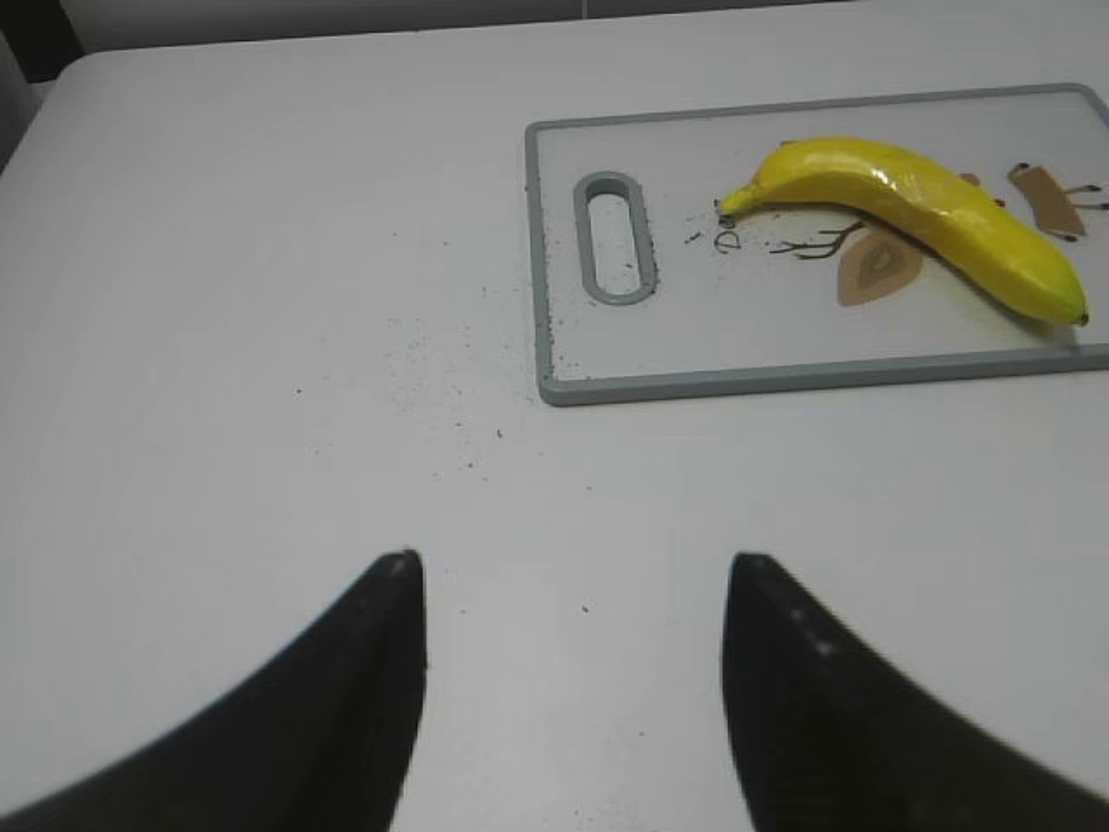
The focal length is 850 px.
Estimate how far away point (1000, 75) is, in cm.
55.1
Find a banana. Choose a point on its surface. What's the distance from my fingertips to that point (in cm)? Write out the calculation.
Where the fingertips would meet: pixel (574, 622), depth: about 12.0 cm
Banana: pixel (919, 210), depth: about 43.8 cm
Ahead = object depth - fingertip depth = 43.8 - 12.0 = 31.8 cm
Right of the fingertips: about 18.2 cm
Down from the fingertips: about -12.5 cm
Total distance = sqrt(ahead^2 + right^2 + down^2) = sqrt(31.8^2 + 18.2^2 + (-12.5)^2) = 38.7 cm
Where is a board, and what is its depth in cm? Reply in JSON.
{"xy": [693, 373], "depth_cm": 41.8}
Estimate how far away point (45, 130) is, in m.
0.606
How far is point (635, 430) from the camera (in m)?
0.403
